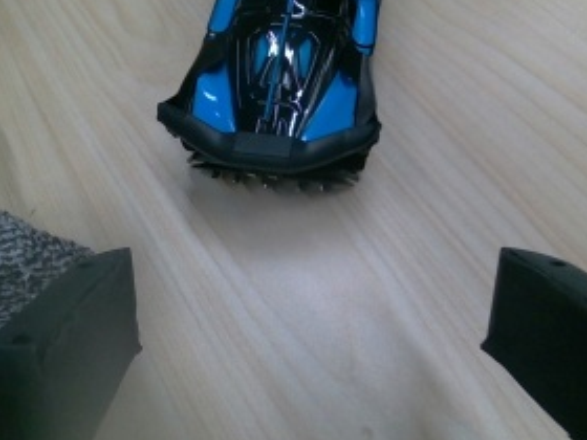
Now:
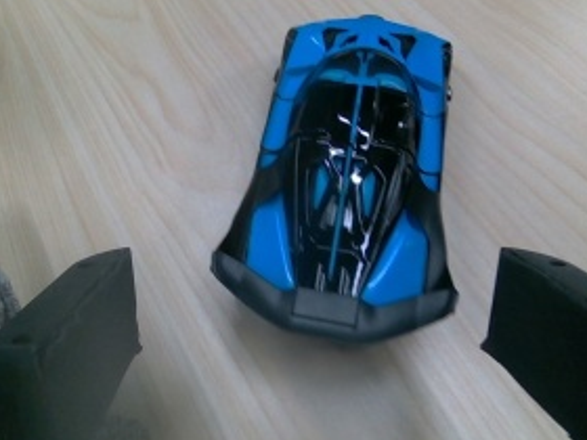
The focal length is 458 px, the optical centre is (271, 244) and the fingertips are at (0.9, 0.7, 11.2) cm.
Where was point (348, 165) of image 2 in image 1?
[285, 31]
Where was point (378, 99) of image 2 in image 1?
out of view
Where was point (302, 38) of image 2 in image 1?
out of view
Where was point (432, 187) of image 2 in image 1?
[365, 52]
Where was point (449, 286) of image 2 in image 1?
[374, 121]
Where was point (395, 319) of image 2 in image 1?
[325, 148]
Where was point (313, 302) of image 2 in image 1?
[252, 141]
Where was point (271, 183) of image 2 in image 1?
[216, 52]
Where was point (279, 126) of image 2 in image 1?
[225, 10]
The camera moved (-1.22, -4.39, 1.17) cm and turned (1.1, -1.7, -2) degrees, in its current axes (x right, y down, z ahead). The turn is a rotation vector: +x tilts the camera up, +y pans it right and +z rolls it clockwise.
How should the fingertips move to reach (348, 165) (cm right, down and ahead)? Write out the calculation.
Same point in image 1: (285, 31)
Lens distortion: small
Corrected for the turn = (285, 31) rotated by (-1.1, 1.7, 2) degrees = (306, 42)
Shift in y = 42 − 165 = -123 px
Pixels from centre = 42 − 244 = -202 px
Depth = (focal length × move down − pixels from centre × move ahead) / shift = (458 × (-4.39) − (-202) × 1.17) / (-123) = (-2010.62 − (-236.34)) / (-123) = -1774.28 / (-123) = 14.4 cm
Right of the camera = (x − centre x) × depth / focal length = (348 − 271) × 14.4 / 458 = 2.4 cm
Down from the camera = (y − centre y) × depth / focal length = (165 − 244) × 14.4 / 458 = -2.5 cm
Offset = (right, down, depth) − fingertips = (2.4, -2.5, 14.4) − (0.9, 0.7, 11.2) = (1.5, -3.2, 3.2) cm
Would closing now pinch that exact spot? no
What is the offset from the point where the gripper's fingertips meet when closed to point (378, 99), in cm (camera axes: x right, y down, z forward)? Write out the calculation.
Same point in image 1: out of view, so can't triangulate
Depth by eye ≈ 15.6 cm
Right of the camera = (x − centre x) × depth / focal length = (378 − 271) × 15.6 / 458 = 3.6 cm
Down from the camera = (y − centre y) × depth / focal length = (99 − 244) × 15.6 / 458 = -4.9 cm
Offset = (right, down, depth) − fingertips = (3.6, -4.9, 15.6) − (0.9, 0.7, 11.2) = (2.7, -5.6, 4.4) cm
Would closing now pinch that exact spot? no
